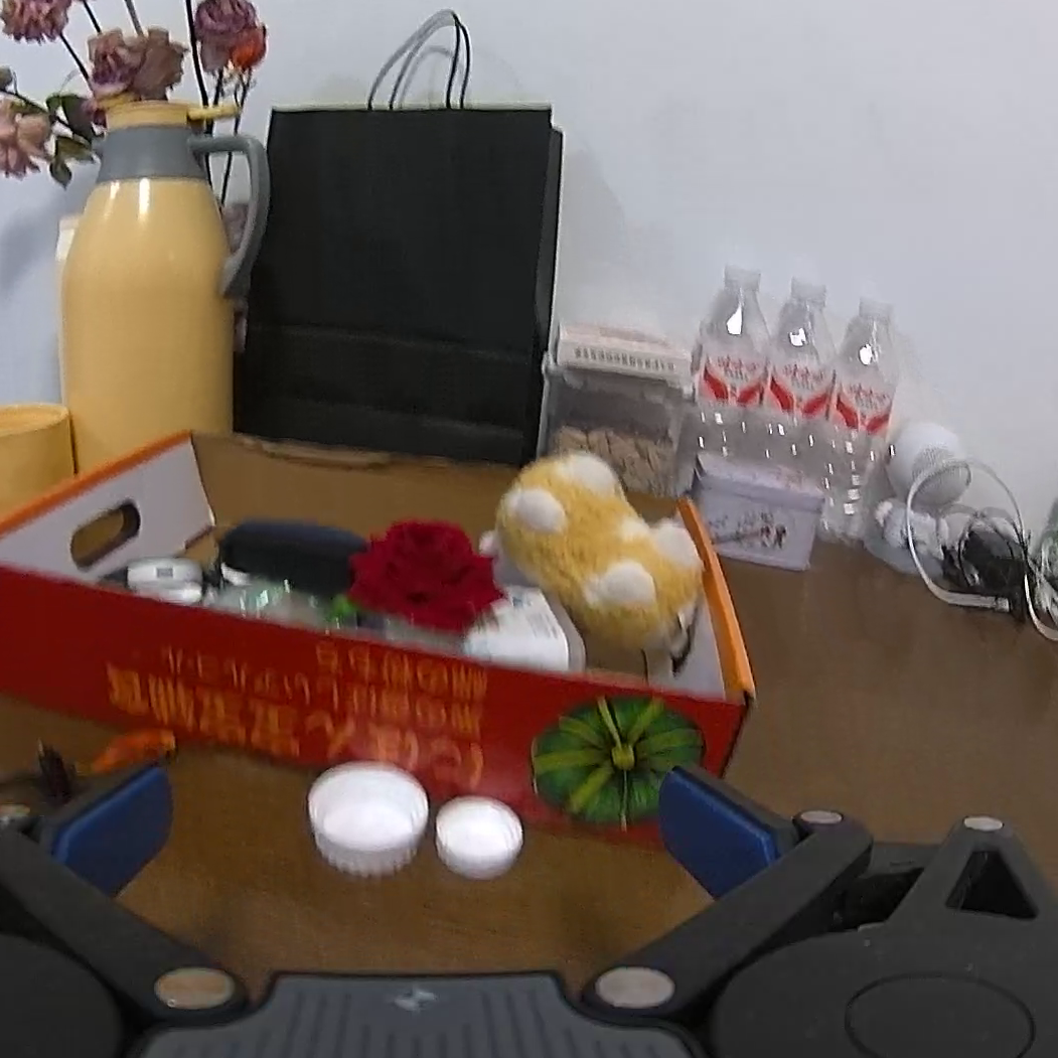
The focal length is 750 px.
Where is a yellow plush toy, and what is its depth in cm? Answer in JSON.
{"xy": [593, 541], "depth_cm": 32.0}
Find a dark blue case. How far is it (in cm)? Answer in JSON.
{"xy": [290, 551], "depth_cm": 31.0}
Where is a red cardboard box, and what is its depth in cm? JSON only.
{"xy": [355, 687], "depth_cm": 25.6}
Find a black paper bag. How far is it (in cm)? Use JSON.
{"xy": [401, 279], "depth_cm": 57.2}
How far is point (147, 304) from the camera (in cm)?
48.7
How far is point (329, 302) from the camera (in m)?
0.60
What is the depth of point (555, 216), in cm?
55.0
